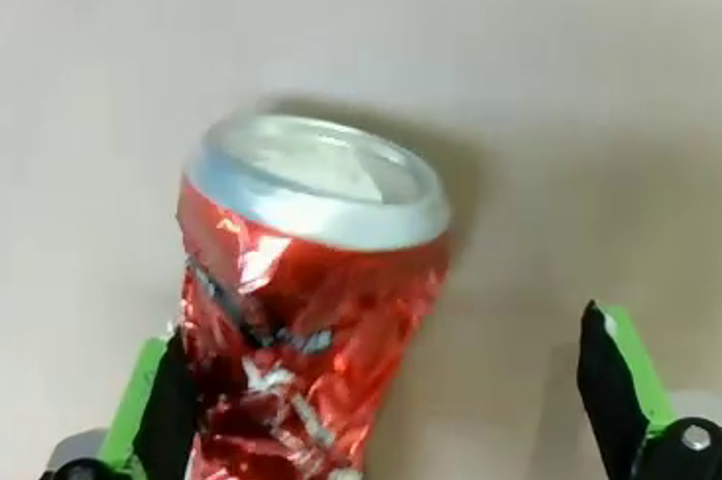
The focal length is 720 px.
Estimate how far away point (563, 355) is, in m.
0.147
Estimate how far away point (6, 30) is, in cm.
15.3
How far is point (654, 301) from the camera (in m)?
0.141
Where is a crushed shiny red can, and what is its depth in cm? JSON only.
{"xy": [311, 221], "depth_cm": 10.9}
